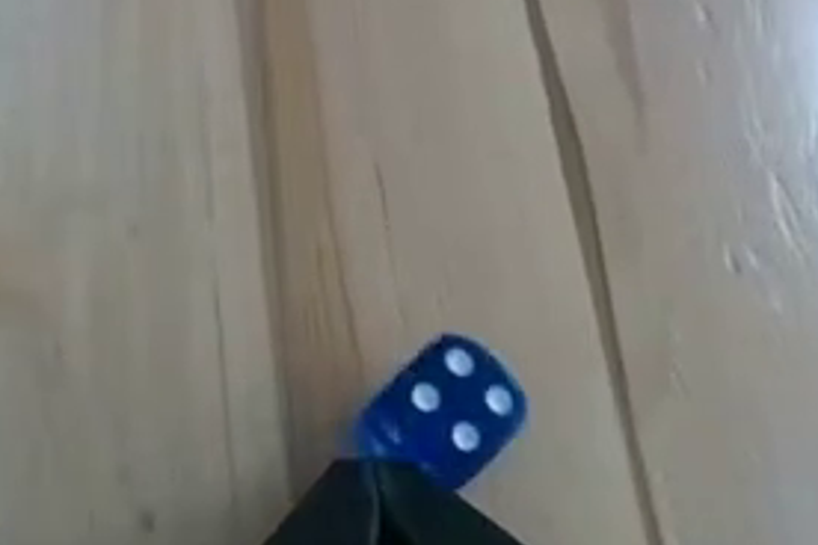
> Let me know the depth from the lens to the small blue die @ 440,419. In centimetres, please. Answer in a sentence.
From the viewpoint of this photo, the small blue die @ 440,419 is 10.6 cm away.
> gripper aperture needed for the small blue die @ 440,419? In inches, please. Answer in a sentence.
The real-world width of the small blue die @ 440,419 is close to 0.6 in.
